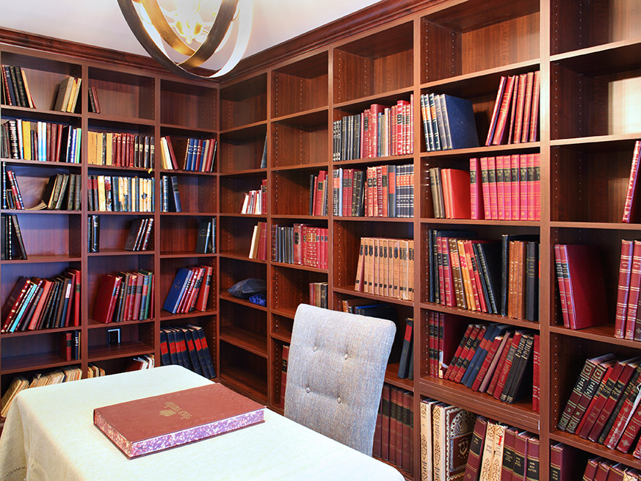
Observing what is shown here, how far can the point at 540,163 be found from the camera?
6.64 ft

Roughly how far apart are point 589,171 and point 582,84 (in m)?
0.35

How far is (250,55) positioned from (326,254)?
1497 mm

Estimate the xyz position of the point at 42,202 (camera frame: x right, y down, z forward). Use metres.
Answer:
(-1.77, -0.24, 3.39)

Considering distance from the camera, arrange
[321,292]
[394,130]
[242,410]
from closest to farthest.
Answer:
[242,410], [394,130], [321,292]

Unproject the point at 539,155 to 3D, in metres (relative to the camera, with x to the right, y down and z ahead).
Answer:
(0.84, -0.33, 2.02)

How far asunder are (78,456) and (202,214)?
2.69m

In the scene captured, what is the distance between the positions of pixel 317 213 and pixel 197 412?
1.79 metres

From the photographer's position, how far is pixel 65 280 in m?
3.39

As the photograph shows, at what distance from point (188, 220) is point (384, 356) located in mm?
2785

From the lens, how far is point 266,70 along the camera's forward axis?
343 centimetres

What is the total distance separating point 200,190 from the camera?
4.16m

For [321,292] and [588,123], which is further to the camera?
[321,292]

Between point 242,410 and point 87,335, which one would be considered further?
point 87,335

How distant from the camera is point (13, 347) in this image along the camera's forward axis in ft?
11.4

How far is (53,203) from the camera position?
3.35m

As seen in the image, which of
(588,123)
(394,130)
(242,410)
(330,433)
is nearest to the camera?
(242,410)

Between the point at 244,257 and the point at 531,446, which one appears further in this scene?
the point at 244,257

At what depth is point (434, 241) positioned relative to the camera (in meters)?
2.46

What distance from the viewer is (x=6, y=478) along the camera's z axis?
167cm

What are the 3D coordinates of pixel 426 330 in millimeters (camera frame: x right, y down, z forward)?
(505, 431, 2507)

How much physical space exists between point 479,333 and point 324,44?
180 centimetres

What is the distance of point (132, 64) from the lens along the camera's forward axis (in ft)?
11.8
